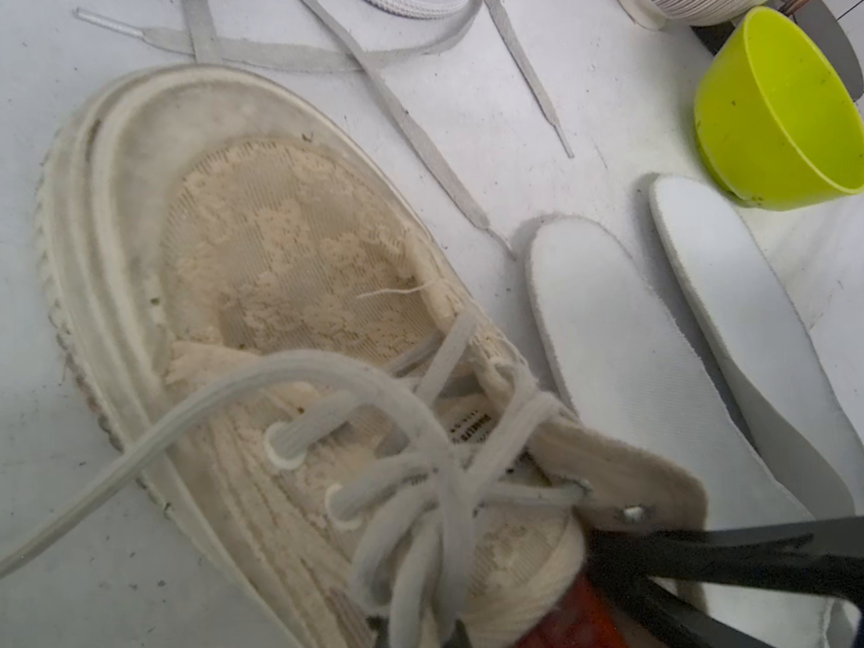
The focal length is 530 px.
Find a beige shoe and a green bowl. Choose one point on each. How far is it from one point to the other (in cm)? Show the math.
Beige shoe: at (266, 311), depth ≈ 12.7 cm
Green bowl: at (783, 138), depth ≈ 26.7 cm
Gap across the image ≈ 24.1 cm
Depth gap = 26.7 − 12.7 = 14.0 cm
Distance = √(gap across the image² + depth gap²) = √(24.1² + 14.0²) = 27.9 cm
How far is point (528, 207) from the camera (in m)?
0.234
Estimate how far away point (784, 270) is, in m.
0.326
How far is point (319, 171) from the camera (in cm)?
14.3
